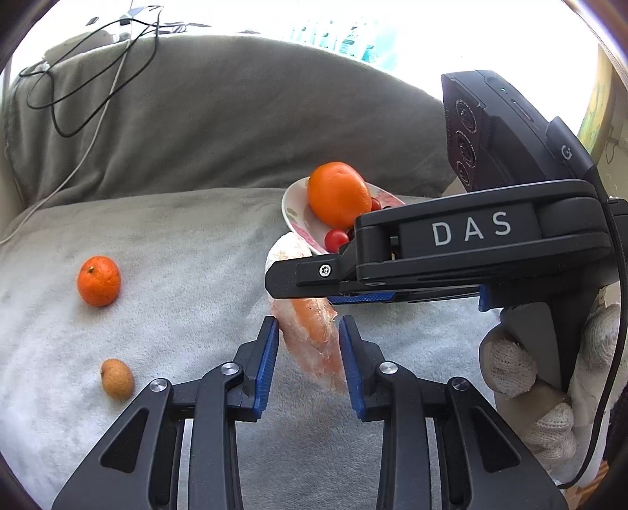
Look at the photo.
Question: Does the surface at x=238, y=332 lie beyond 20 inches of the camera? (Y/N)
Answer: N.

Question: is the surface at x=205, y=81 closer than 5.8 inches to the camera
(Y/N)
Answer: N.

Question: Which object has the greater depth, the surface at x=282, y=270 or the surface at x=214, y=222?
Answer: Probably the surface at x=214, y=222.

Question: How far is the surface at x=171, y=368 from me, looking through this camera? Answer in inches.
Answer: I'd say 5.1 inches.

